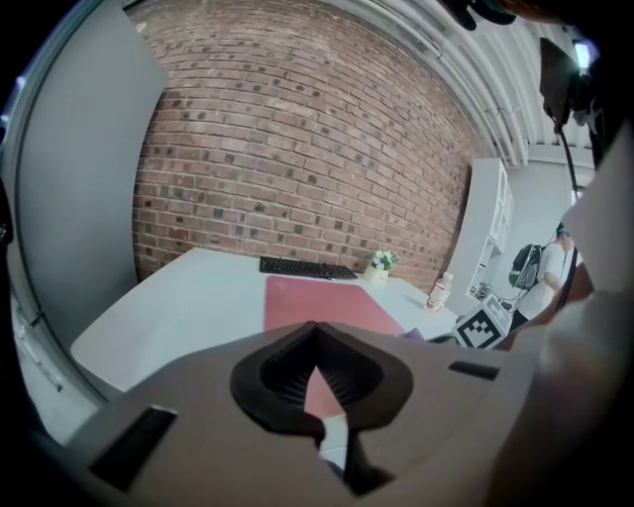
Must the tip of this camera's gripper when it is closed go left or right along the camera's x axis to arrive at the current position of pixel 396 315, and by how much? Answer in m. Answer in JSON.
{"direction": "right", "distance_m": 0.280}

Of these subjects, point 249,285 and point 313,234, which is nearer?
point 249,285

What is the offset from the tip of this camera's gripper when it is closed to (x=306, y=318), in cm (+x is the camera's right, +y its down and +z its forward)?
(-2.9, 11.6, 24.9)

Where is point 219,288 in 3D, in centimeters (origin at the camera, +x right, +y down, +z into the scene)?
(-26.5, 10.4, 37.0)

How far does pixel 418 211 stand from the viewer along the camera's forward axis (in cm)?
85.6

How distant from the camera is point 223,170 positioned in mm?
514

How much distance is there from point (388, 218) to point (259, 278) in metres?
0.749

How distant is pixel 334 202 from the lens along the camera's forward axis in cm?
68.8

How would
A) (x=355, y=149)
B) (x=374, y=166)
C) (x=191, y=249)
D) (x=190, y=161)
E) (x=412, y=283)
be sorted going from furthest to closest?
(x=412, y=283) → (x=374, y=166) → (x=355, y=149) → (x=191, y=249) → (x=190, y=161)

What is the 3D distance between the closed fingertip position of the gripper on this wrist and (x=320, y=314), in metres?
0.303

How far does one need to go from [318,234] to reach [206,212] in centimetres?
51.3

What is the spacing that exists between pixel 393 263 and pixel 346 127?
2.341 feet

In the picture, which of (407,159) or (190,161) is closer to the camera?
(190,161)

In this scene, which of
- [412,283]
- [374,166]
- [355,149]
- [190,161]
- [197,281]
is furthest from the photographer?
[412,283]

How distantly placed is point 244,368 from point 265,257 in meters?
0.608

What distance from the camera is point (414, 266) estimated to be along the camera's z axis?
3.286ft

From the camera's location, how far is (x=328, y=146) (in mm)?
596

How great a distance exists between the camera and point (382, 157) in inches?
26.78

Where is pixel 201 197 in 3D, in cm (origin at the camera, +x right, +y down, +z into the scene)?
(-47.4, -22.7, 52.0)

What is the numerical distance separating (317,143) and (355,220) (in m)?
0.412

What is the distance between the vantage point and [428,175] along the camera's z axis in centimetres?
79.6

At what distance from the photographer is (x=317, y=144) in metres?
0.581

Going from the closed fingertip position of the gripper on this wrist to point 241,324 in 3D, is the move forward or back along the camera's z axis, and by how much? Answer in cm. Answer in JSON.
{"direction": "forward", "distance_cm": 17.1}

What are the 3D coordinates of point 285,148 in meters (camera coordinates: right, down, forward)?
(-0.123, -0.439, 0.554)

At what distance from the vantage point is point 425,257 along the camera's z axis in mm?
1013

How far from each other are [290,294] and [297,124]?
0.691 metres
